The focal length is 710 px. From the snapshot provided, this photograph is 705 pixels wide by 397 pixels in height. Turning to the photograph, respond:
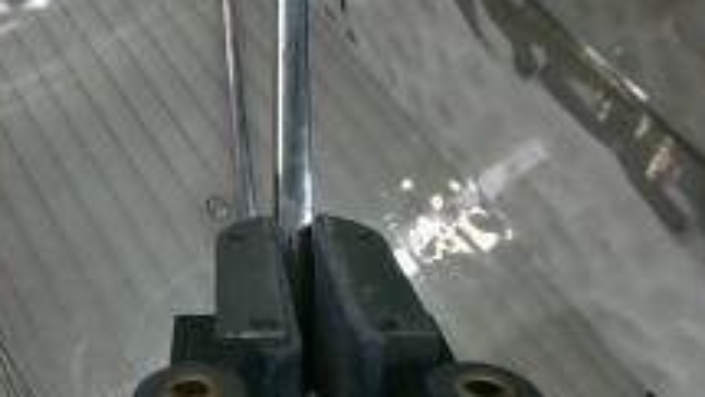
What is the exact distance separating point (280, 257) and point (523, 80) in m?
0.12

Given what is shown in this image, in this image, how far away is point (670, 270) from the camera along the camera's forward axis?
18.5 cm

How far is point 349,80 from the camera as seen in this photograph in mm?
252

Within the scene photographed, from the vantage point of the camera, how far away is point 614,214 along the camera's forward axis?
0.19 m

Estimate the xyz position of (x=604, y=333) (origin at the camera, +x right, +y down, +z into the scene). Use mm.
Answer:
(72, 39, 220)

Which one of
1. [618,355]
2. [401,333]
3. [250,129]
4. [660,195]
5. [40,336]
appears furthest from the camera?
[250,129]

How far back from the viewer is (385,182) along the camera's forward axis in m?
0.23

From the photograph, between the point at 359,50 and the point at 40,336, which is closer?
the point at 40,336

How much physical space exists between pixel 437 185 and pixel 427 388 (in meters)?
0.17

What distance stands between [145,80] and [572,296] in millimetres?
155

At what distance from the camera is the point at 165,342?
200 millimetres

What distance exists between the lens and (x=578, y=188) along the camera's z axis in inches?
7.79

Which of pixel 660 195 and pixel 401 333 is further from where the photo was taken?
pixel 660 195

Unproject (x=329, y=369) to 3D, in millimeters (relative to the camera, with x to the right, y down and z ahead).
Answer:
(-3, 20, 85)

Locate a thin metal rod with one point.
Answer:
(290, 31)

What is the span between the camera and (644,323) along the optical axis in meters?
0.20

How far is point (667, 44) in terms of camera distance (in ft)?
0.69

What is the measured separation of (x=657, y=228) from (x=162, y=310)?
0.13 metres
